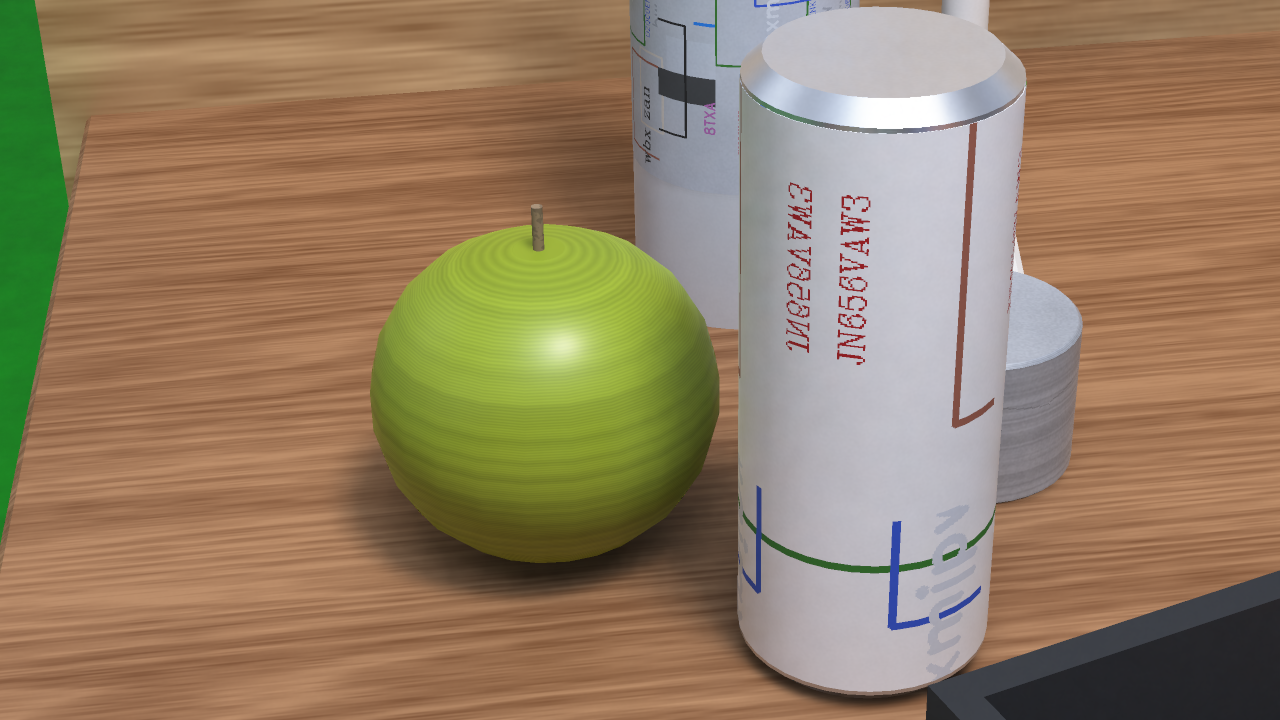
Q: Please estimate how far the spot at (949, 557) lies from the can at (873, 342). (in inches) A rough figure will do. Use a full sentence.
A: The vector from the spot at (949, 557) to the can at (873, 342) has a length of 2 inches.
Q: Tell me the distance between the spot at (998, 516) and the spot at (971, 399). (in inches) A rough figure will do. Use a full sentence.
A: Going straight from the spot at (998, 516) to the spot at (971, 399) covers 4 inches.
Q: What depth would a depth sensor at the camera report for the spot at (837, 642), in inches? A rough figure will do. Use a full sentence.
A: The spot at (837, 642) lies at roughly 17 inches from the camera.
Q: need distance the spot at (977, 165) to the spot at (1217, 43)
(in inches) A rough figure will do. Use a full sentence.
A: The spot at (977, 165) and the spot at (1217, 43) sit about 16 inches from each other.
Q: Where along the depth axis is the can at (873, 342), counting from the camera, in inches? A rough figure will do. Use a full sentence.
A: Relative to the camera, the can at (873, 342) sits at a depth of 16 inches.
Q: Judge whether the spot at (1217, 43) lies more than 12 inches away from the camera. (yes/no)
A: yes
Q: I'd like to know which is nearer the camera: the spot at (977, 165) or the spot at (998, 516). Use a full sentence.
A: In the comparison between the spot at (977, 165) and the spot at (998, 516), the closer to the camera is the spot at (977, 165).
